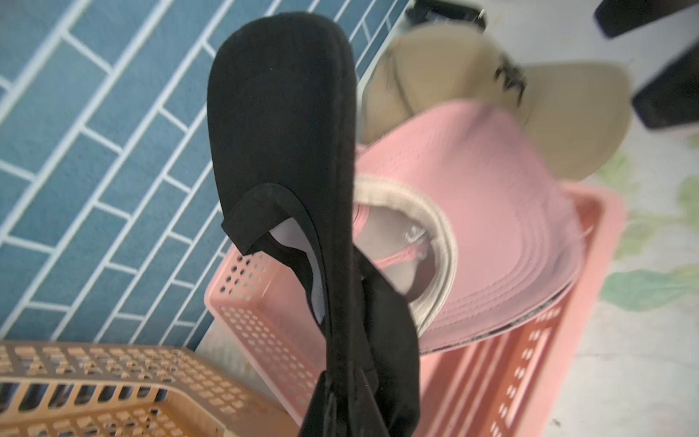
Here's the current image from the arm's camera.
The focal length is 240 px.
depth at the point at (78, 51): 22.7 cm.
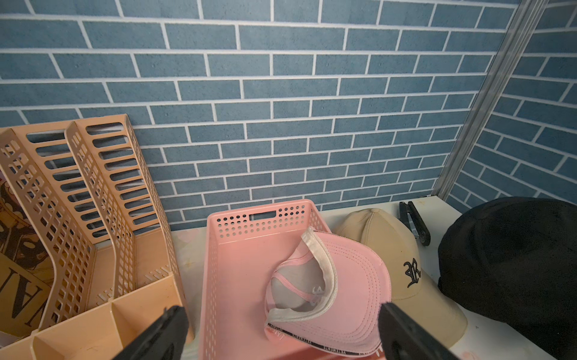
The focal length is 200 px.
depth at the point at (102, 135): 38.8 cm.
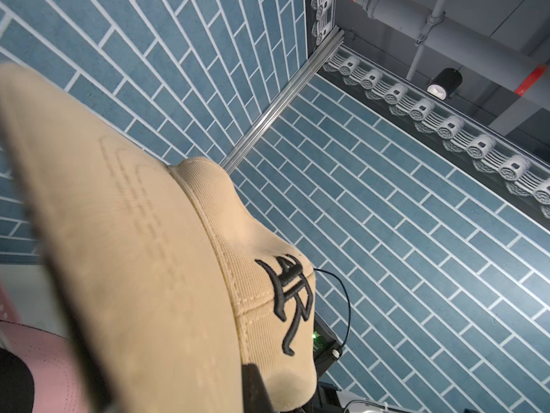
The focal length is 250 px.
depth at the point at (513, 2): 194.8 cm.
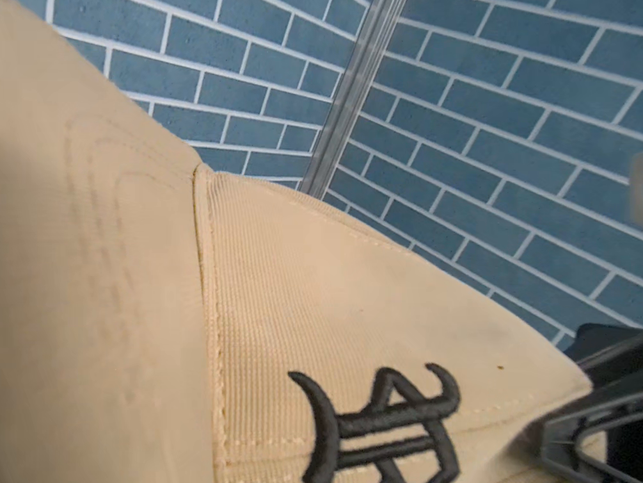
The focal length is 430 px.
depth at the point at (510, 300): 65.3 cm.
